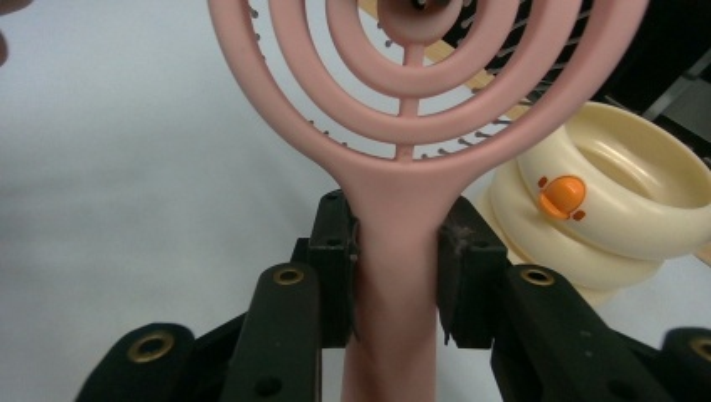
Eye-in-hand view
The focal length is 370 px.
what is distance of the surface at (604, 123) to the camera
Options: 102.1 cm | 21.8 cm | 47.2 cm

21.8 cm

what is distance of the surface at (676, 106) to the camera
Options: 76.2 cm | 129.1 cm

129.1 cm

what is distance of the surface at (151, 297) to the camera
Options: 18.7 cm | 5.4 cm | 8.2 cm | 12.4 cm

18.7 cm

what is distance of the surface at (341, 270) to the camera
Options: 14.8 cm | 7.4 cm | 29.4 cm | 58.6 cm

7.4 cm

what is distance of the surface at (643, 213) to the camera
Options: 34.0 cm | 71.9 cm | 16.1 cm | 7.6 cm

16.1 cm

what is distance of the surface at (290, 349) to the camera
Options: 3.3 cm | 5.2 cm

5.2 cm

